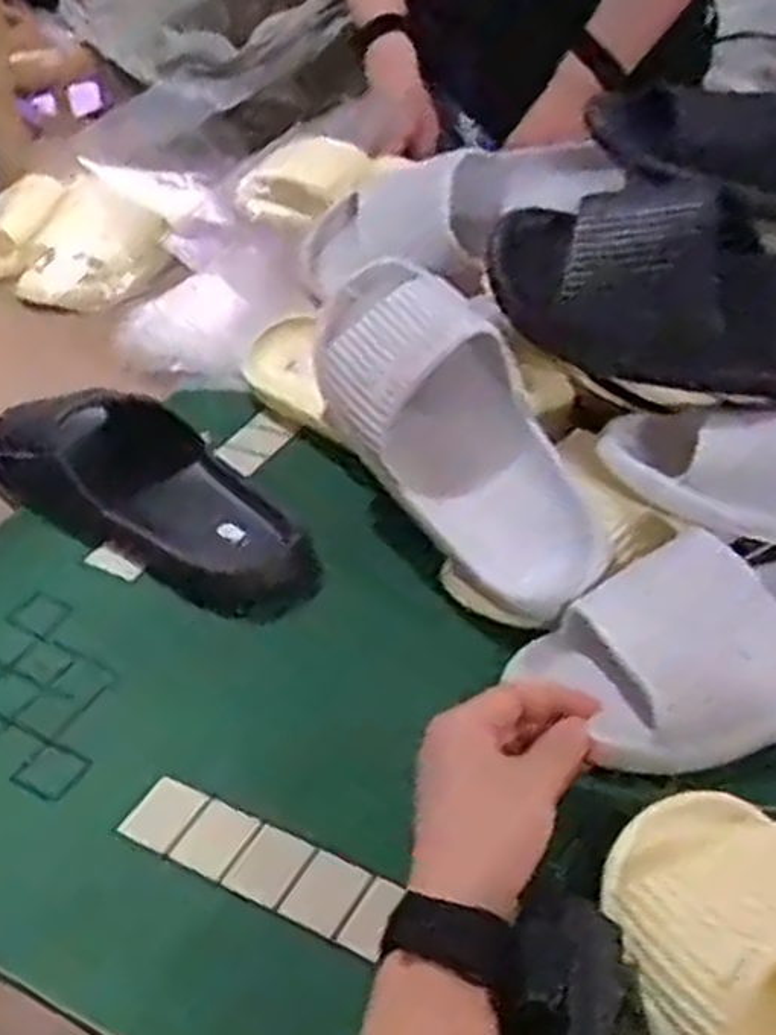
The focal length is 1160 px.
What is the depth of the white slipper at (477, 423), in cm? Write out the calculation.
Edges: (337, 292), (595, 583)
Real size parallel to the image plane: about 24.0 cm
Size in pixels = sqrt((595 - 337)^2 + (583 - 292)^2) = 389 px
Depth = focal length * real size / size in pixels = 1160 * 24.0 / 389 = 71.6 cm
